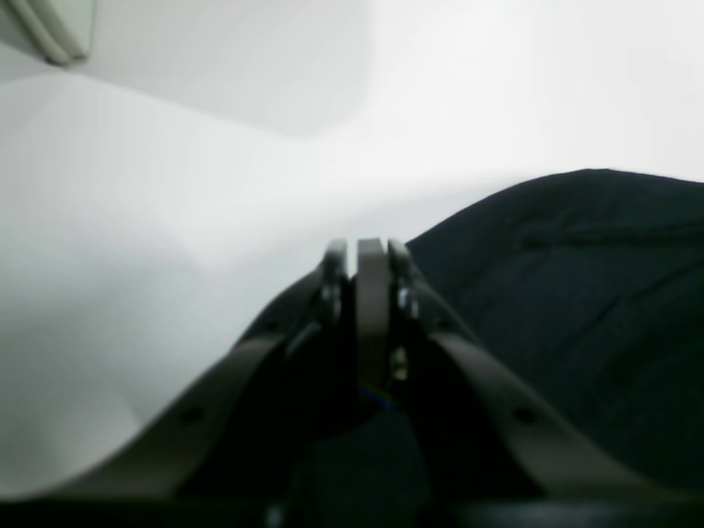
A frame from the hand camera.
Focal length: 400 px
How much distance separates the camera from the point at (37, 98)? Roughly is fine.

About 252 millimeters from the camera.

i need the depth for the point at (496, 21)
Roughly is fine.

Its depth is about 259 millimeters.

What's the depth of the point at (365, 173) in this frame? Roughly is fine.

Its depth is about 232 millimeters.

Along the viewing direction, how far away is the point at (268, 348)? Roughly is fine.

Estimated at 79 millimeters.

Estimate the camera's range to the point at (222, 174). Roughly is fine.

Roughly 233 millimeters.

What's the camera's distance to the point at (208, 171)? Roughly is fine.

Approximately 234 millimeters.

